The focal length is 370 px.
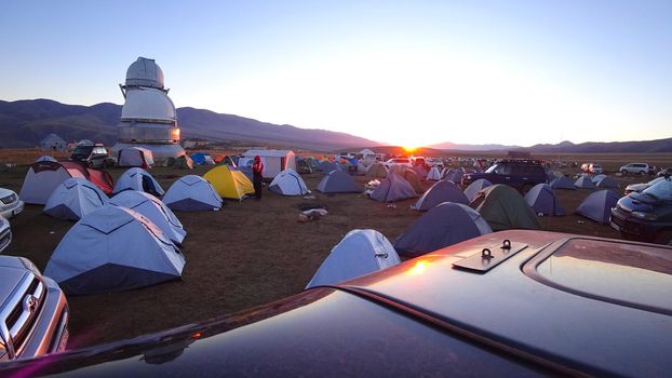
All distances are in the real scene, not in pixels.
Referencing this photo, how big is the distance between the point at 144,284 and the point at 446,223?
5.94 m

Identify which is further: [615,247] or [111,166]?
[111,166]

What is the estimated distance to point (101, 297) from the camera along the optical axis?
6.18m

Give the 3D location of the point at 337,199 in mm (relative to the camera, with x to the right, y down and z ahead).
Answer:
(77, 491, 17734)

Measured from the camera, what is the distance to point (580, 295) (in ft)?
5.26

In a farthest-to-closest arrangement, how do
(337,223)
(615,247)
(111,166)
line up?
(111,166) > (337,223) > (615,247)

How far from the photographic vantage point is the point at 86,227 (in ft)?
21.3

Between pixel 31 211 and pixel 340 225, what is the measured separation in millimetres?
10818

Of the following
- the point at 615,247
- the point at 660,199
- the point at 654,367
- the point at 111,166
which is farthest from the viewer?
the point at 111,166

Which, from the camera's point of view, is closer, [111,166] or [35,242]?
[35,242]

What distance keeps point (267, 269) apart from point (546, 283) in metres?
6.47

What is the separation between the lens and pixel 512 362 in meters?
1.16

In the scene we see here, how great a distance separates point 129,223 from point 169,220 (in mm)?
2888

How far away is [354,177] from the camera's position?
99.6 ft

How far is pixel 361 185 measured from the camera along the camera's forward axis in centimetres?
2434

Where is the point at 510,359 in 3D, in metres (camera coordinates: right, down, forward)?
(0.55, 0.54, 1.17)

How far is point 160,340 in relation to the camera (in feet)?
4.53

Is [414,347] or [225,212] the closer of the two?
[414,347]

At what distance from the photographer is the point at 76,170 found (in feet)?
48.7

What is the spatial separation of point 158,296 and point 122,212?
1.67m

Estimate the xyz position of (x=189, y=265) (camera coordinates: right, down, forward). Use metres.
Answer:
(-3.08, 1.60, 7.81)

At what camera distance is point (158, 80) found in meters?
43.9

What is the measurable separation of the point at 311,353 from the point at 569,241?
2216 millimetres
